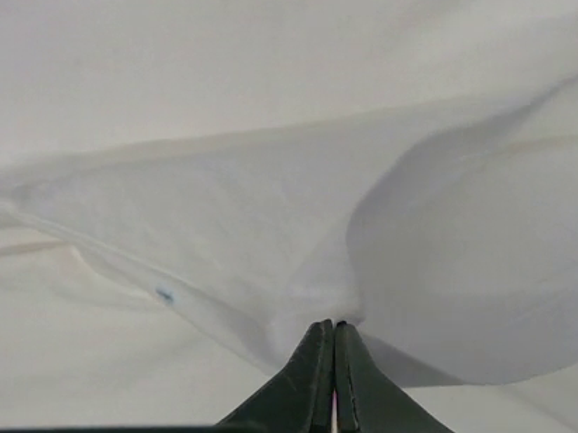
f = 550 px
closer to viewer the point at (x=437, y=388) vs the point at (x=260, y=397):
point at (x=260, y=397)
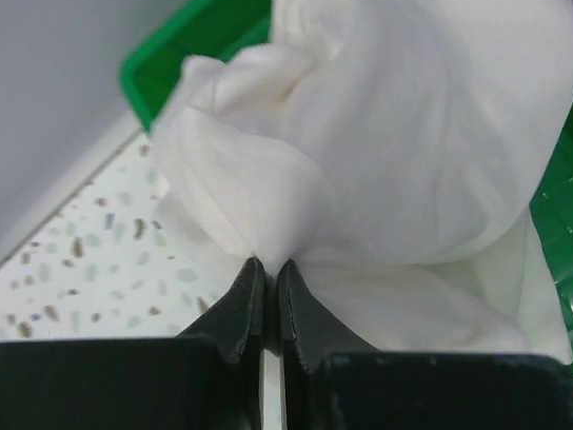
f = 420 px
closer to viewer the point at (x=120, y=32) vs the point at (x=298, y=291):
point at (x=298, y=291)
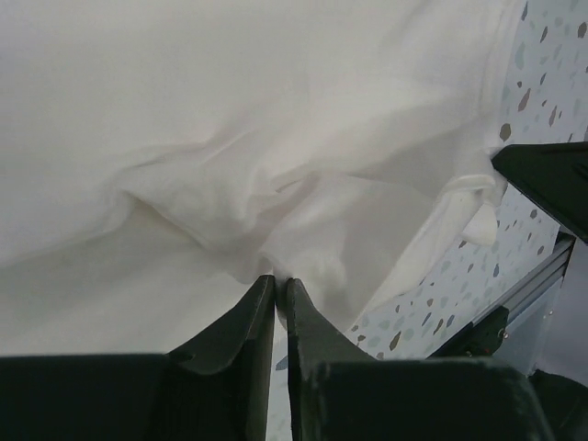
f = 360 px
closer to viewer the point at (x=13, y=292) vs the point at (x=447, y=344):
point at (x=13, y=292)
